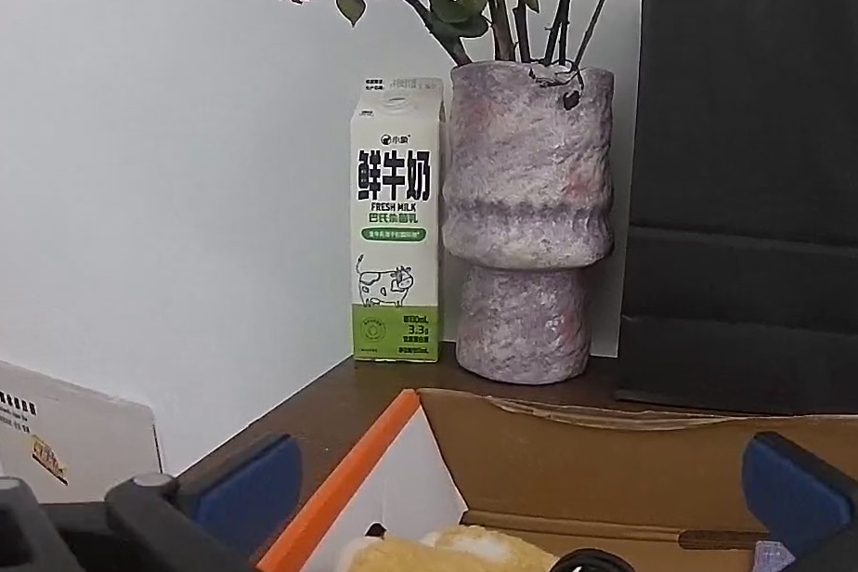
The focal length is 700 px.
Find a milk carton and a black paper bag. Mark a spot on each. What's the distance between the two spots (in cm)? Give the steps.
Milk carton: at (397, 116), depth ≈ 54.4 cm
Black paper bag: at (805, 108), depth ≈ 45.7 cm
Gap across the image ≈ 30.2 cm
Depth gap = 54.4 - 45.7 = 8.7 cm
Distance = sqrt(gap across the image^2 + depth gap^2) = sqrt(30.2^2 + 8.7^2) = 31.4 cm
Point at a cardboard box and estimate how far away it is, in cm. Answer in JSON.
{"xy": [650, 489], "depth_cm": 31.9}
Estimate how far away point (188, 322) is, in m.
0.750
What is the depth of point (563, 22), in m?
0.467
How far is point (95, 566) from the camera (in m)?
0.081
